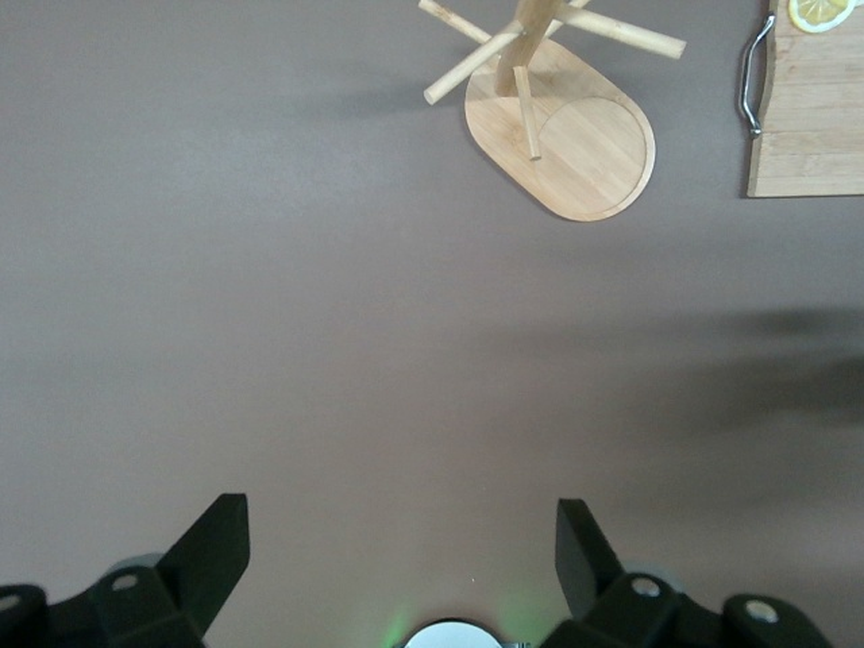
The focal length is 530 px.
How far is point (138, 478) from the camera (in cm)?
67.7
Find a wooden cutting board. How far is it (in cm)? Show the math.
Location: (807, 151)
Edges: (805, 33), (805, 195)
Apparent size = 195 − 33 = 162 px
True size ≈ 15.7 cm
Distance = focal length × true size ÷ apparent size = 530 × 15.7 ÷ 162 = 51.4 cm
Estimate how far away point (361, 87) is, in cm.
55.2
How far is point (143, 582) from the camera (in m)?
0.107
